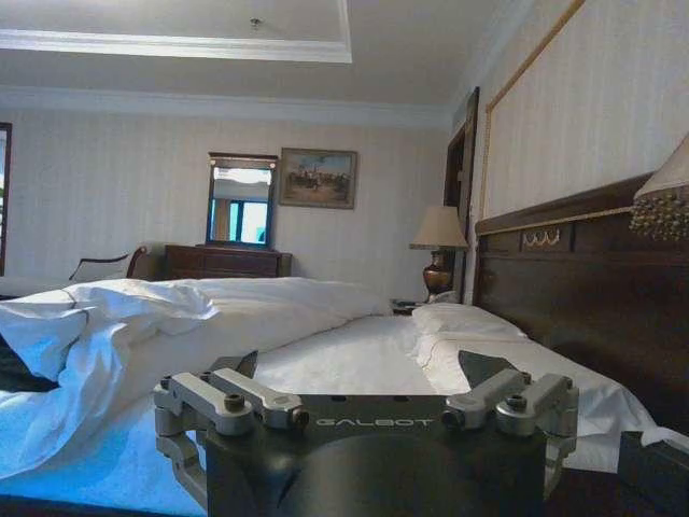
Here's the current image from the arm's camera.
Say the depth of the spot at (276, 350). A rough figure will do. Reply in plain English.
The z-distance from the camera to the spot at (276, 350) is 151 centimetres.
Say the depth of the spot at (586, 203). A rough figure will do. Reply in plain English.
The z-distance from the camera to the spot at (586, 203) is 131 centimetres.
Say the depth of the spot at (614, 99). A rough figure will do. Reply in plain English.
The z-distance from the camera to the spot at (614, 99) is 128 centimetres.
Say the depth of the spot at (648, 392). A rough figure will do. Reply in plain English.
The z-distance from the camera to the spot at (648, 392) is 96 centimetres.
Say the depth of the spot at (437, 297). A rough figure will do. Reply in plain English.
The z-distance from the camera to the spot at (437, 297) is 283 centimetres.
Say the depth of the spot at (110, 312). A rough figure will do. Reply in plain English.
The z-distance from the camera to the spot at (110, 312) is 98 centimetres.
